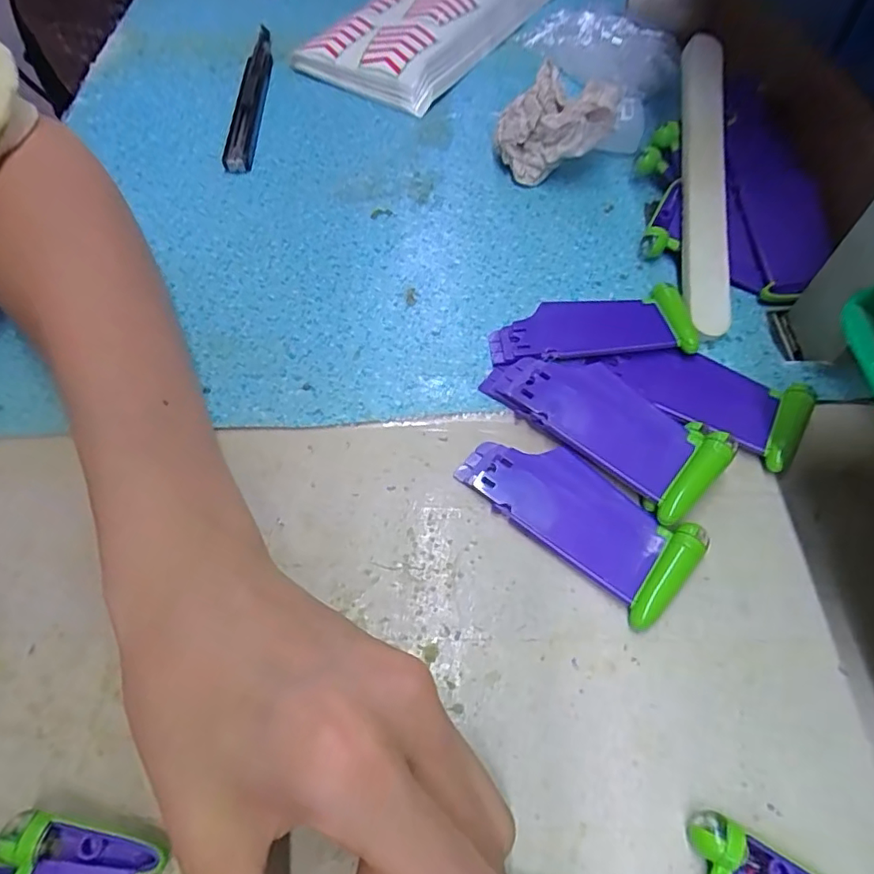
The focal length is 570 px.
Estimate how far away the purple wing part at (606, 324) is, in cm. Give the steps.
Endpoints: (488, 340), (694, 326)
Real size ≈ 9.5 cm
Size in pixels = √((694 - 488)² + (340 - 326)²) = 206 px
Depth = focal length × real size / size in pixels = 570 × 9.5 / 206 = 26.3 cm
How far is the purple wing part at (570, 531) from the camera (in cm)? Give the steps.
Endpoints: (483, 442), (672, 602)
Real size ≈ 9.5 cm
Size in pixels = √((672 - 483)² + (602 - 442)²) = 248 px
Depth = focal length × real size / size in pixels = 570 × 9.5 / 248 = 21.8 cm
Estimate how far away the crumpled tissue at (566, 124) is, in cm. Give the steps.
Endpoints: (604, 82), (519, 184)
Real size ≈ 7.2 cm
Size in pixels = √((604 - 519)² + (184 - 82)²) = 133 px
Depth = focal length × real size / size in pixels = 570 × 7.2 / 133 = 30.9 cm
